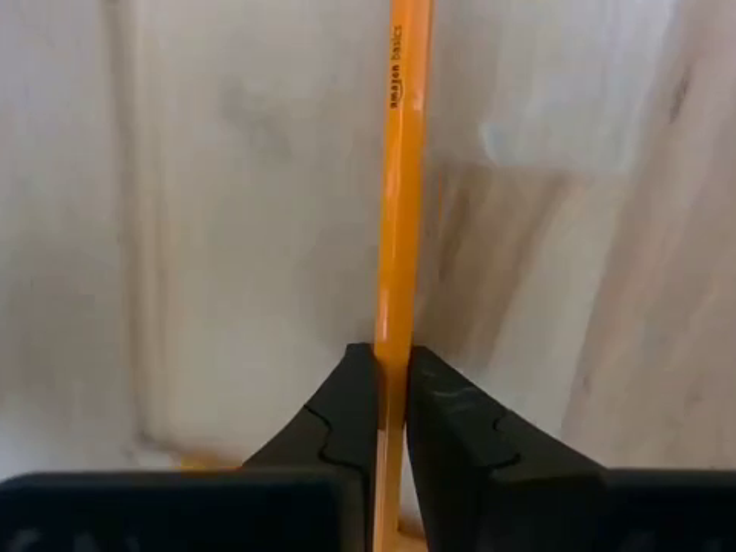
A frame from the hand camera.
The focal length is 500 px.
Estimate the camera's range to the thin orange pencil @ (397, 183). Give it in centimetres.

~9.0 centimetres

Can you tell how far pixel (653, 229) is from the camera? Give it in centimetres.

~10.1 centimetres

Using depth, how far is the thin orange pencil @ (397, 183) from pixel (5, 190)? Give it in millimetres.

~85 millimetres

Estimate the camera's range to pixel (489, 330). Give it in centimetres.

~10.9 centimetres

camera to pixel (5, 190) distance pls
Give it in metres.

~0.104 metres

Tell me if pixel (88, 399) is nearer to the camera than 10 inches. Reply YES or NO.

YES

